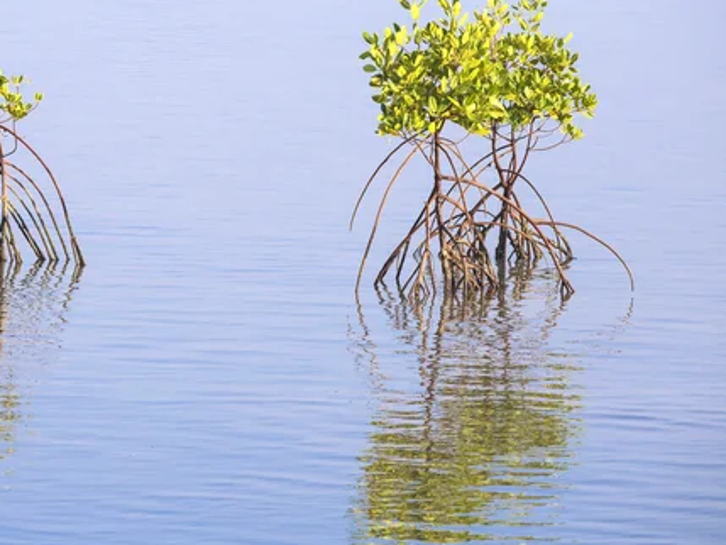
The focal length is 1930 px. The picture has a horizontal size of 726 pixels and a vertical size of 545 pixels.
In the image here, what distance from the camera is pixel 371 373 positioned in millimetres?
28508

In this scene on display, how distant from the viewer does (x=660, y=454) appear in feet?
77.5

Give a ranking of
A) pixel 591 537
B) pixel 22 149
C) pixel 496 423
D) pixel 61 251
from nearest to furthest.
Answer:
pixel 591 537 → pixel 496 423 → pixel 61 251 → pixel 22 149

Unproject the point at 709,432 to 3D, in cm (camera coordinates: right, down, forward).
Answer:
(449, 207, 2508)

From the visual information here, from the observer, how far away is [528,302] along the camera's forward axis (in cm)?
3527

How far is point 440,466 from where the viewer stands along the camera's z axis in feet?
73.8

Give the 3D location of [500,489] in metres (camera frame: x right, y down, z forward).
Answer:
(1.52, 2.42, 21.49)

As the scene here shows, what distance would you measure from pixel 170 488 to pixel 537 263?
19.7 metres

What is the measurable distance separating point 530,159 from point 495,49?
103ft

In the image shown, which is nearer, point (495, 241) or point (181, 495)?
point (181, 495)

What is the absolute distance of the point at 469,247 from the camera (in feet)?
117

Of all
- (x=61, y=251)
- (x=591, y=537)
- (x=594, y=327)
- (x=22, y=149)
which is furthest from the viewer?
(x=22, y=149)

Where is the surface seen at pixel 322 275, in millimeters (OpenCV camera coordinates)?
(-820, 51, 38929)

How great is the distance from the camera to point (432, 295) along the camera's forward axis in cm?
3566

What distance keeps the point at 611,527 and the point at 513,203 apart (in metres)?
15.7

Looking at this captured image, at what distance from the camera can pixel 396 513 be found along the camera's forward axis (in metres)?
20.4

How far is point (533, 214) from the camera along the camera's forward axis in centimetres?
5087

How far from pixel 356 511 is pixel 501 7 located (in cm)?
1567

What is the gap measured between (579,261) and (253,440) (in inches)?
744

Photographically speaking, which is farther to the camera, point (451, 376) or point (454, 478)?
point (451, 376)

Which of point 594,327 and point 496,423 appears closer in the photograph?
point 496,423

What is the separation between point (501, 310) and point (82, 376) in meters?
9.35

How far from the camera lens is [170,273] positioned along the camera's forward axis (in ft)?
126
